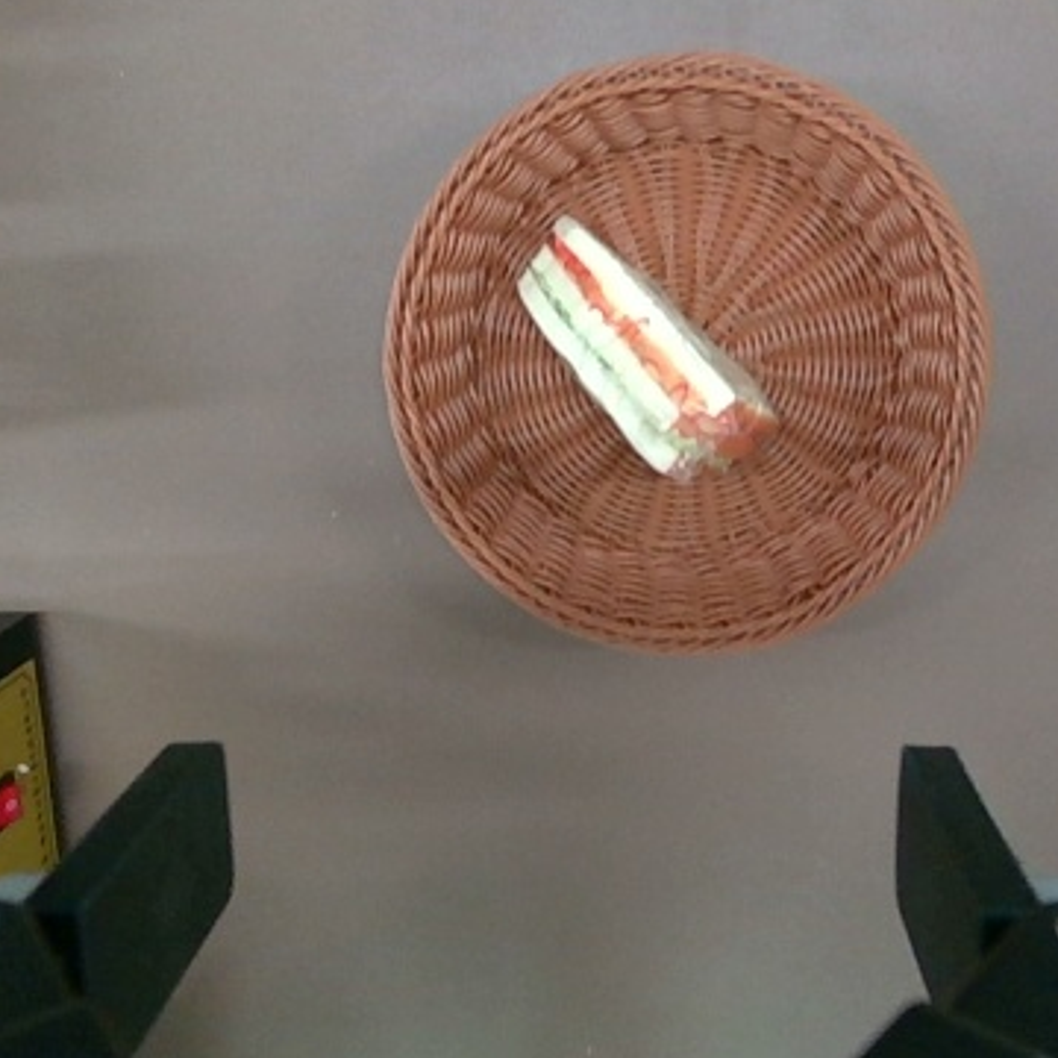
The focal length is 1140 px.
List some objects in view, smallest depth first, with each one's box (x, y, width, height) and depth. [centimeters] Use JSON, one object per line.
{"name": "packaged bread", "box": [517, 217, 262, 262], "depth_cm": 48.8}
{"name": "brown wicker basket", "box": [385, 56, 605, 596], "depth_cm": 58.5}

